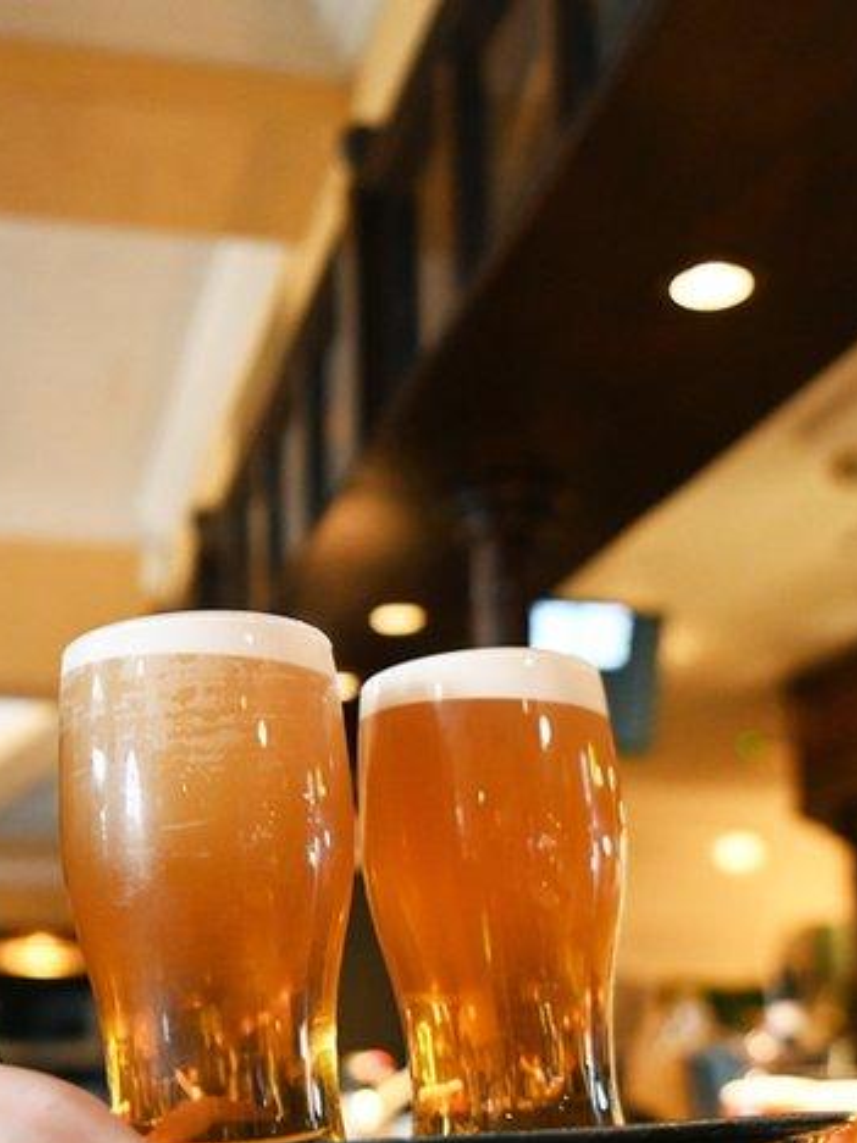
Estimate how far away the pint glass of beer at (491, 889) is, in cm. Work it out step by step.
Edges: (497, 646), (497, 1132)
True size ≈ 20.5 cm
Size in pixels = 1132 − 646 = 486 px
Focal length ≈ 1930 px
Distance from the camera = focal length × true size / size in pixels = 1930 × 20.5 / 486 = 81.4 cm
